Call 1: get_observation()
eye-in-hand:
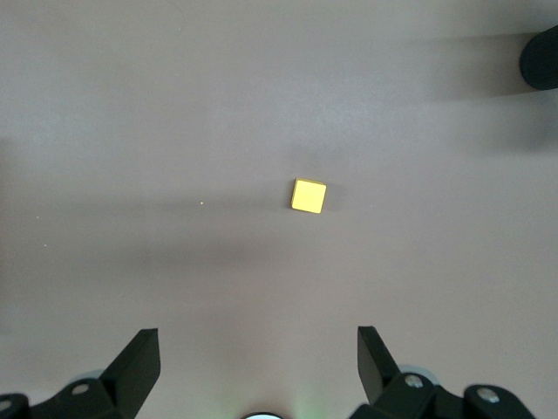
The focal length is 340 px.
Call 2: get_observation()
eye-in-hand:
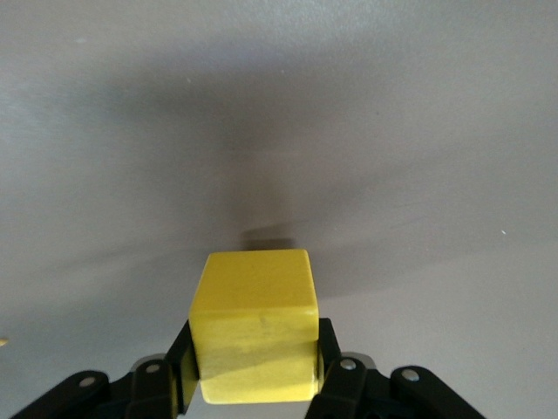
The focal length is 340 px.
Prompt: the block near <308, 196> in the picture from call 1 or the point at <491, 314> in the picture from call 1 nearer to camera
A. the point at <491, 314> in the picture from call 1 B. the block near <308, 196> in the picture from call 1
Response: B.

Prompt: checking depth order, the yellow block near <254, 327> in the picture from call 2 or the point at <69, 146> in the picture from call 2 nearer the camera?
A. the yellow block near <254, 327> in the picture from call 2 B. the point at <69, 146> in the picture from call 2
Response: A.

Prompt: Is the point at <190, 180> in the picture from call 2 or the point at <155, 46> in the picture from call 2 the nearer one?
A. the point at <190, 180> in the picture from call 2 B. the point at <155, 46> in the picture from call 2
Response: B.

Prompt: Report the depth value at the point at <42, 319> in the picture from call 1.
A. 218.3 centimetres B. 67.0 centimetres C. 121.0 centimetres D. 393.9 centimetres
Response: B.

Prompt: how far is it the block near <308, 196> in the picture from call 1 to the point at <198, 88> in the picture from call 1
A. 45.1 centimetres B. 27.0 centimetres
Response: B.

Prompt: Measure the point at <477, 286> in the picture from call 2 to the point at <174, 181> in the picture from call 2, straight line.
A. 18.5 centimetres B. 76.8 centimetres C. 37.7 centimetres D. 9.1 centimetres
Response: A.

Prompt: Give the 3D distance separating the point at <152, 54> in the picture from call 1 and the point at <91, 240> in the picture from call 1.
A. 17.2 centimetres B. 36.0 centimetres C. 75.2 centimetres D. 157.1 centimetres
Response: B.

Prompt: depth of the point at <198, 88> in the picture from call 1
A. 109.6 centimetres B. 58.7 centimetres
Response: B.

